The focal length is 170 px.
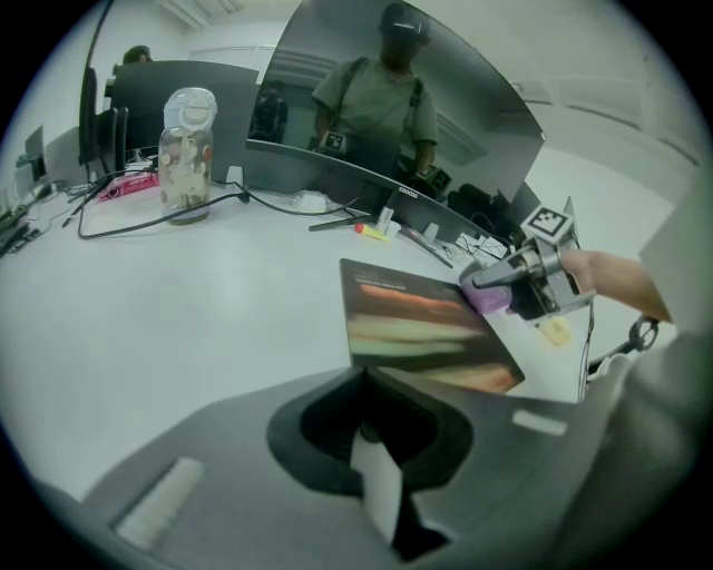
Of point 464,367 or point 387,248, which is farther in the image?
point 387,248

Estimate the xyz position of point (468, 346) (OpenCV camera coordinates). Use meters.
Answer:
(0.128, 0.074, 0.174)

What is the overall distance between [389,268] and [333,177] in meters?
0.25

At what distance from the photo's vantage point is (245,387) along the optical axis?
7.9 centimetres

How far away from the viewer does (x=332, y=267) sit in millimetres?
206

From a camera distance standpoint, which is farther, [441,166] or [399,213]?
[399,213]

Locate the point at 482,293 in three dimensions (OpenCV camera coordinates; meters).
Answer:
(0.197, 0.014, 0.238)

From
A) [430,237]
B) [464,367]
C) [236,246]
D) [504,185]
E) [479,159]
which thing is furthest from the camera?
[430,237]

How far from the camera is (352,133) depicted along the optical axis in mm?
223

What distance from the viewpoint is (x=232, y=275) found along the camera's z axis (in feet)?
0.46

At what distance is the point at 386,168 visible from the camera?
0.27 meters

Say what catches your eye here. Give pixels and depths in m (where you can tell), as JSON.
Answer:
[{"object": "white bench", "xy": [168, 323]}, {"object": "purple cloth", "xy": [480, 297], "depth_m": 0.240}, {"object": "curved monitor", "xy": [379, 124]}, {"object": "glass jar", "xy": [186, 156]}]

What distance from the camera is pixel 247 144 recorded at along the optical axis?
19.5 centimetres

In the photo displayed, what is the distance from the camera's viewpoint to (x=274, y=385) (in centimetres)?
8.7

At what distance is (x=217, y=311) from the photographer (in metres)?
0.11

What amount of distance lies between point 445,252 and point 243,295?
50.4 cm

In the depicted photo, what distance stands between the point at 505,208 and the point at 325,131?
0.49m

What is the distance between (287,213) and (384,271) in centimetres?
22.2
